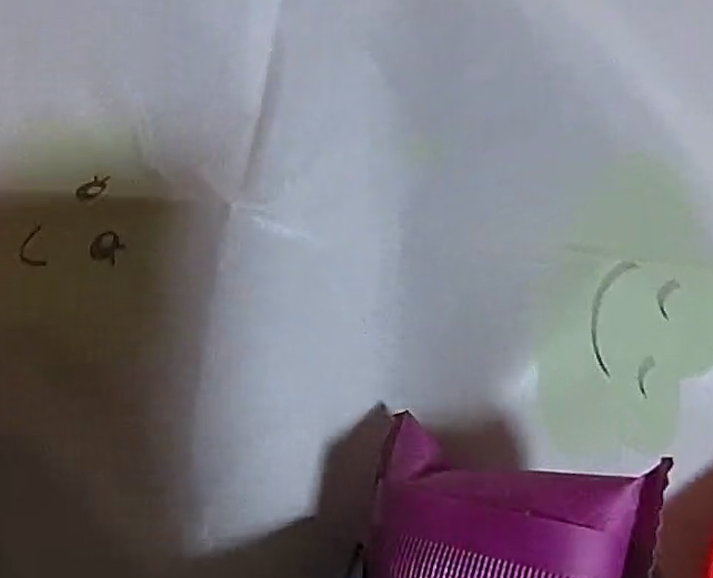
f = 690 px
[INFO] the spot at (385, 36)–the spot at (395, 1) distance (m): 0.012
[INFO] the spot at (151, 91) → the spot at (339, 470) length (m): 0.094
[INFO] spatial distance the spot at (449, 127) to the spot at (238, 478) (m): 0.087
